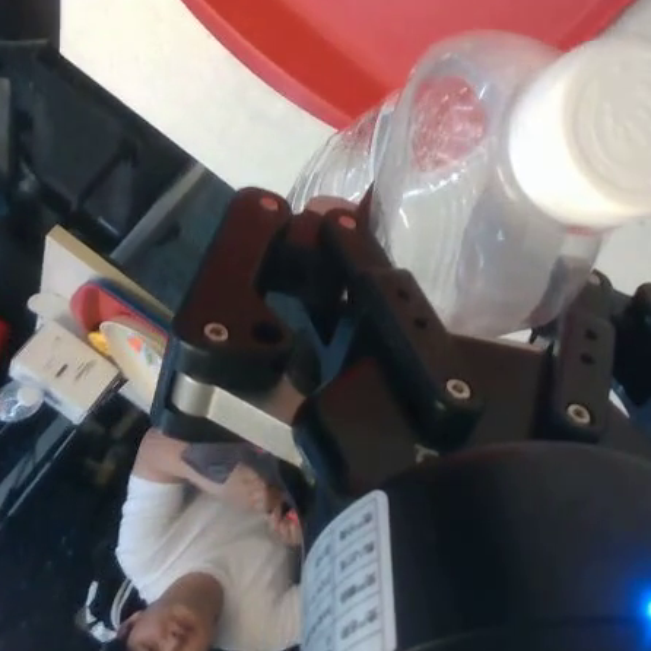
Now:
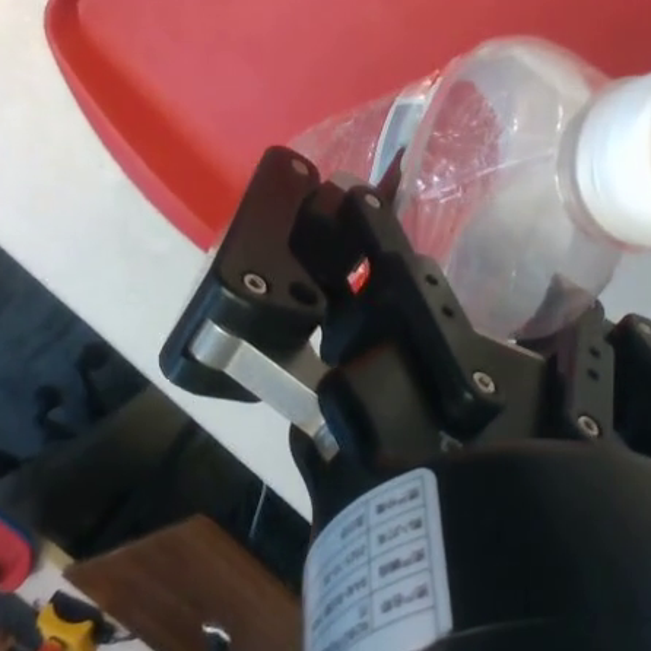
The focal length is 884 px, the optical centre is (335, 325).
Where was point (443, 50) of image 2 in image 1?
out of view
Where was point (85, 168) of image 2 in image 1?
[197, 39]
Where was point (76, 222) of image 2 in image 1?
[207, 96]
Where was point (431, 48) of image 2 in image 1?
out of view
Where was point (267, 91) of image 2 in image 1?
out of view
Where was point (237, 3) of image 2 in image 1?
out of view
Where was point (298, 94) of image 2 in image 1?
out of view
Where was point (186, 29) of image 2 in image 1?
out of view
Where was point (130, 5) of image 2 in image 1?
out of view
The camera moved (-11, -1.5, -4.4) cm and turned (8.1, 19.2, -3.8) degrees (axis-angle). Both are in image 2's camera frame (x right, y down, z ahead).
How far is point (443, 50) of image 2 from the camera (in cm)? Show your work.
In image 1: out of view, so can't triangulate
Depth by eye ≈ 43.4 cm
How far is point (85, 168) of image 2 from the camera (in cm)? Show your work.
In image 1: (197, 39)
Lens distortion: small
With the camera's turn undone = (197, 39) rotated by (-8.1, -19.2, 3.8) degrees = (-107, 129)
Shift in x = -107 - 85 = -192 px
Pixels from centre = -107 - 335 = -442 px
Depth = (focal length · move right - pixels from centre · move ahead) / shift = (884 · (-11) - (-442) · (-4.4)) / (-192) = (-9724 - 1944.8) / (-192) = -11668.8 / (-192) = 60.8 cm
